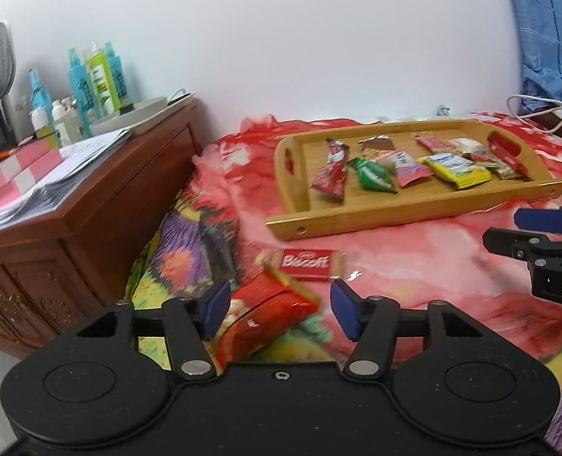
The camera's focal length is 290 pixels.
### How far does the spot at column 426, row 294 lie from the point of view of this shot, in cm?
20.0 centimeters

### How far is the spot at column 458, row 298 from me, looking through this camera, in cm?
18.9 centimeters

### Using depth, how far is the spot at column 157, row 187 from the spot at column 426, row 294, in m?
0.400 meters

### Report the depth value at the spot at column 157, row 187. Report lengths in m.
0.424 meters

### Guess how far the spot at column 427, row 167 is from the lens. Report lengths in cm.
29.9 centimeters

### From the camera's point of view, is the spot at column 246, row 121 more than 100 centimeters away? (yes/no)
no

